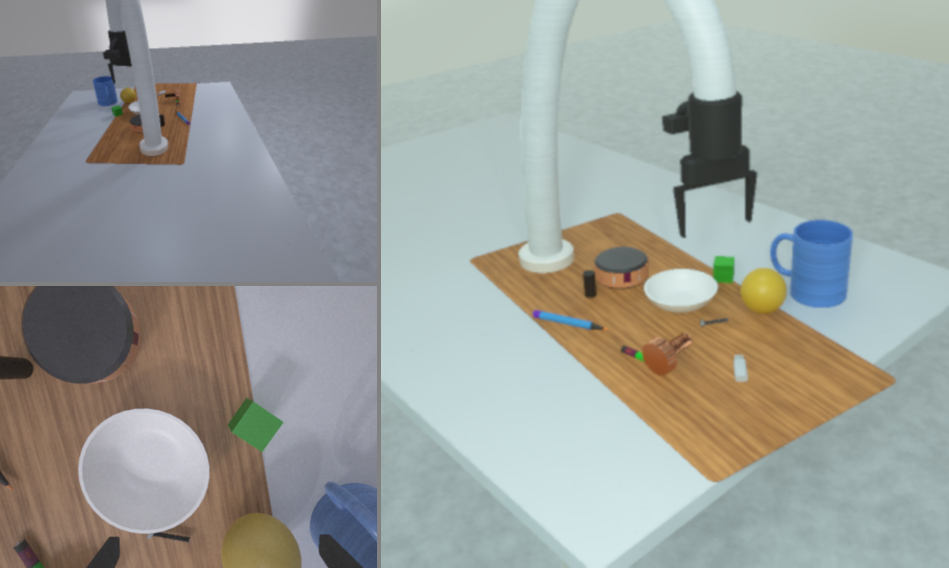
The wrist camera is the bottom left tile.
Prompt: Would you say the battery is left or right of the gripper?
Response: left

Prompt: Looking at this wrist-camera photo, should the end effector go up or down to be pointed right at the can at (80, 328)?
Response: up

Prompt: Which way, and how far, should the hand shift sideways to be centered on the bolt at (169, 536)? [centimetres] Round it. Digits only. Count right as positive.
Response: -4

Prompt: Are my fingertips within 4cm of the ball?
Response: no

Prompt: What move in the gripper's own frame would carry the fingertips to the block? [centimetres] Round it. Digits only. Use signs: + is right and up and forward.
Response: (+3, +5, +8)

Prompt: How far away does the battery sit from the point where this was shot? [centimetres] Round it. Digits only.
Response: 24

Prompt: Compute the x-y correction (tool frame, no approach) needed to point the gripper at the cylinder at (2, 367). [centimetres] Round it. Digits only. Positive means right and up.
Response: (-16, +9)

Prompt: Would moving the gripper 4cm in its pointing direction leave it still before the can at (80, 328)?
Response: yes

